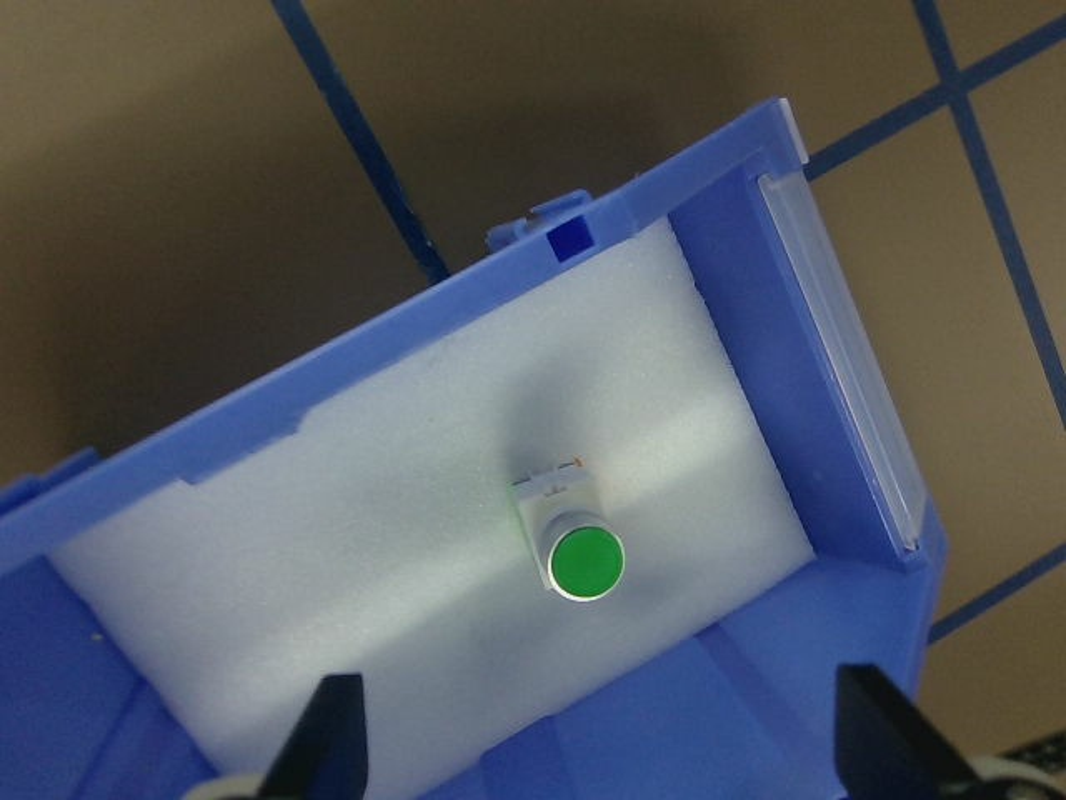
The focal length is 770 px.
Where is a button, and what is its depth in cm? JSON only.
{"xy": [583, 559], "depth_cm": 30.3}
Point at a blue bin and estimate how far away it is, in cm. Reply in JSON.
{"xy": [783, 319], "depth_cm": 28.5}
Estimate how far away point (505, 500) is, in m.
0.333
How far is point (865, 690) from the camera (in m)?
0.132
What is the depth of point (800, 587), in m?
0.349
